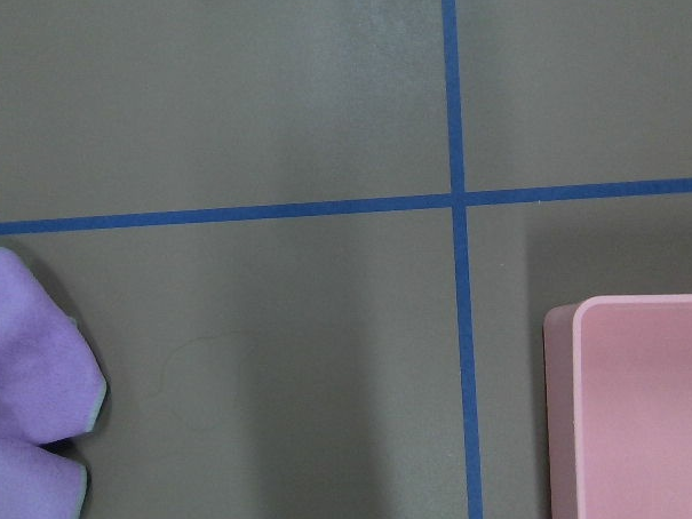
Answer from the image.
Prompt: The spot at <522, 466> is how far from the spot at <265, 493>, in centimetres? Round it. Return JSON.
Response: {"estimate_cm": 19}

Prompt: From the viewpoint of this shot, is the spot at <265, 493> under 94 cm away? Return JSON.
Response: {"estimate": true}

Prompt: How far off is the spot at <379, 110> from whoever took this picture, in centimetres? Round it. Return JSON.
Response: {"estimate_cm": 40}

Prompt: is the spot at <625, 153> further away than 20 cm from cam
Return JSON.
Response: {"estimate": true}

